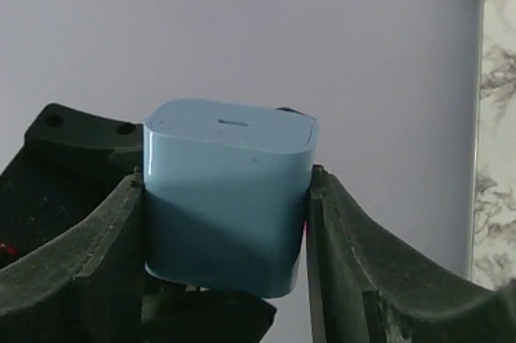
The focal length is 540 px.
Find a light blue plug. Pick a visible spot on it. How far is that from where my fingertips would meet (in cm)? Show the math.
Where the fingertips would meet: at (239, 189), depth: about 14.9 cm
Light blue plug: at (231, 191), depth: about 13.0 cm
Forward = object depth - fingertip depth = 13.0 - 14.9 = -1.9 cm
Right of the fingertips: about -0.1 cm
Down from the fingertips: about -0.2 cm
Straight-line distance = sqrt(forward^2 + right^2 + down^2) = sqrt((-1.9)^2 + (-0.1)^2 + (-0.2)^2) = 1.9 cm
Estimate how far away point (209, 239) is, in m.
0.135
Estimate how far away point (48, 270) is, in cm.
8.4
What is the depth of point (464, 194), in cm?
70.9
